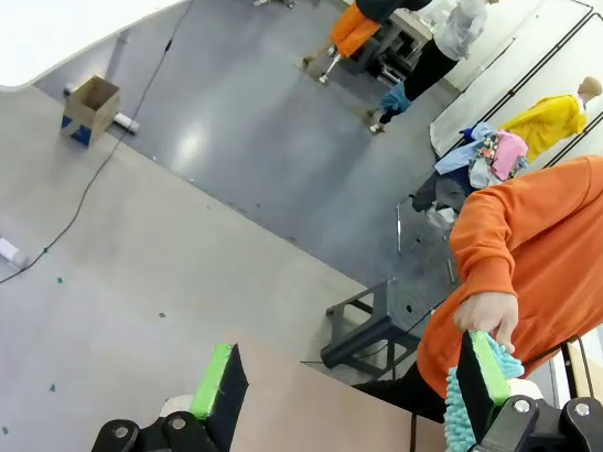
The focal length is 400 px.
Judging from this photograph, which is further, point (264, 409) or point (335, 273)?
point (335, 273)

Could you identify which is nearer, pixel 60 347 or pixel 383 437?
pixel 383 437

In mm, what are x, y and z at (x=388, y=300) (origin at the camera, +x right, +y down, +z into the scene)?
(374, 322, 1676)

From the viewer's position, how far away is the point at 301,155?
2.818m

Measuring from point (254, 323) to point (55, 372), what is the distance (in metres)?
0.914

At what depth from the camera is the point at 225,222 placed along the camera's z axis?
81.05 inches

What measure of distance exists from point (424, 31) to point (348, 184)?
99.88 inches

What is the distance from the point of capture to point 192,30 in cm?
309.9

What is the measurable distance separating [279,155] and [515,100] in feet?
8.544

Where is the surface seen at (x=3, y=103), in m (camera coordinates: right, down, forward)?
(-1.558, -0.636, 1.598)

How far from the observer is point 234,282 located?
6.122ft

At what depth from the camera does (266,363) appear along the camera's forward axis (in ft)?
1.993

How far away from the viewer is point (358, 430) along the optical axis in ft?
2.015

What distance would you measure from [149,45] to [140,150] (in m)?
1.146

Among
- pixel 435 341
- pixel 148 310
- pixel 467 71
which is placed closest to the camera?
pixel 435 341

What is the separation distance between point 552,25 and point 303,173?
3136mm

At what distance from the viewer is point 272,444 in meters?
0.527

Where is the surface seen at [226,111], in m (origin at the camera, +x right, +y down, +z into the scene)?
(-0.520, -0.784, 2.646)

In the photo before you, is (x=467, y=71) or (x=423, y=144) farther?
(x=467, y=71)

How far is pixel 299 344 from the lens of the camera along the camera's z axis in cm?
186.5

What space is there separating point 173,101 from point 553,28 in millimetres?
3696

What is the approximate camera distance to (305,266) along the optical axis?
2194 mm

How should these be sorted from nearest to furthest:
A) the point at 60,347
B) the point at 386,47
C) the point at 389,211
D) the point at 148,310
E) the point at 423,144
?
1. the point at 60,347
2. the point at 148,310
3. the point at 389,211
4. the point at 423,144
5. the point at 386,47
